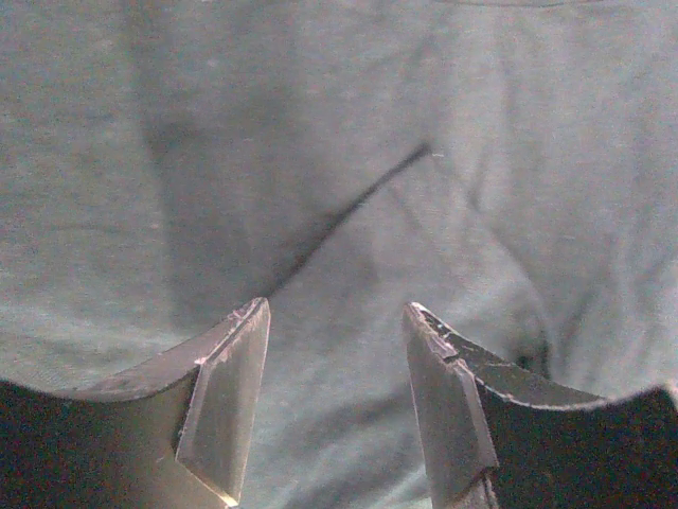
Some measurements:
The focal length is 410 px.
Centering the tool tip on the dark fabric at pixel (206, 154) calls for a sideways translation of 5 cm left.
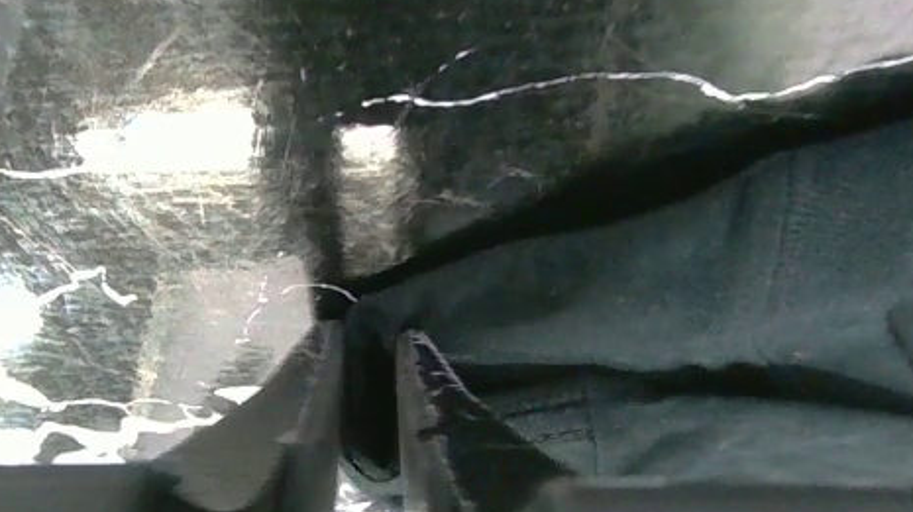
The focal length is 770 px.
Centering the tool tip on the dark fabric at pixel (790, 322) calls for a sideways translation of 7 cm right.
